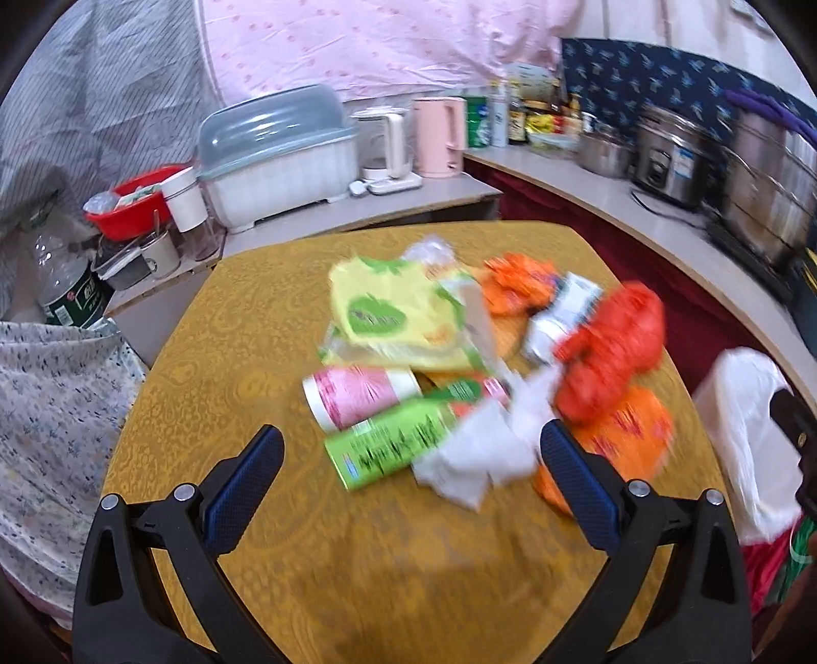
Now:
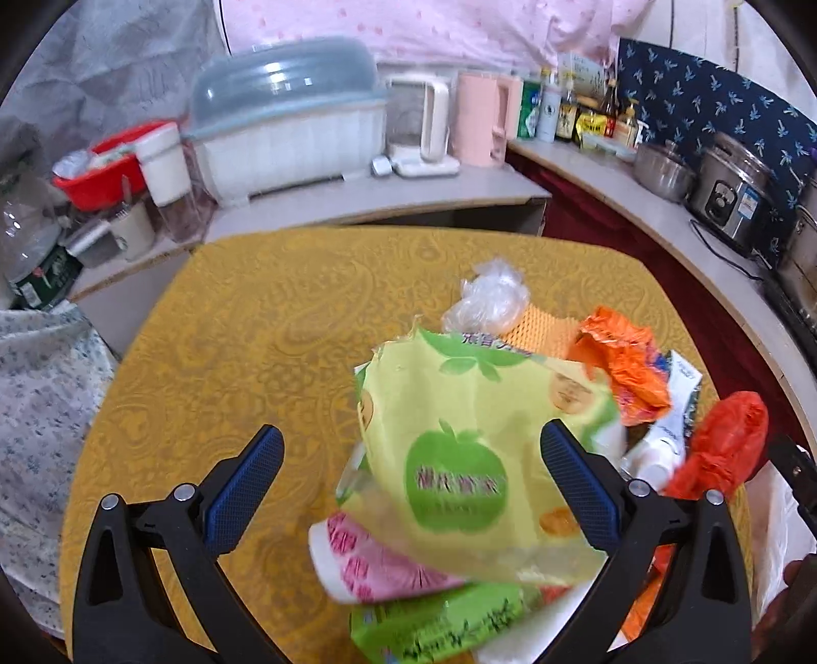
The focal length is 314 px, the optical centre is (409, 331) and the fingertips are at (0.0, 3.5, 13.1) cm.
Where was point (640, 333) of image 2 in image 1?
[543, 266]
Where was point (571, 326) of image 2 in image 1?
[486, 272]
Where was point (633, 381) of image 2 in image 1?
[515, 286]
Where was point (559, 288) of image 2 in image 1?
[489, 253]
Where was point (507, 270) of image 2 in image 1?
[435, 240]
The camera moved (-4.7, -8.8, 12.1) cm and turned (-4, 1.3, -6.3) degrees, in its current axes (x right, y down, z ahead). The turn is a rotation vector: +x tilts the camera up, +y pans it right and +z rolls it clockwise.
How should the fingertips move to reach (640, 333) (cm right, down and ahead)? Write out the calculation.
In image 1: (543, 266)
Lens distortion: too large to triangulate
Estimated depth ≈ 22.9 cm
Right of the camera ≈ 20.9 cm
Down from the camera ≈ 0.2 cm
Offset = (right, down, depth) - fingertips = (20.9, 0.2, 22.9) - (0.0, 3.5, 13.1) = (20.9, -3.3, 9.8) cm
Is that point where the fingertips would close? no
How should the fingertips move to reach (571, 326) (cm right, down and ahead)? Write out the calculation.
In image 1: (486, 272)
Lens distortion: too large to triangulate
Estimated depth ≈ 27.0 cm
Right of the camera ≈ 15.3 cm
Down from the camera ≈ -0.5 cm
Offset = (right, down, depth) - fingertips = (15.3, -0.5, 27.0) - (0.0, 3.5, 13.1) = (15.3, -4.0, 13.9) cm
Is that point where the fingertips would close? no
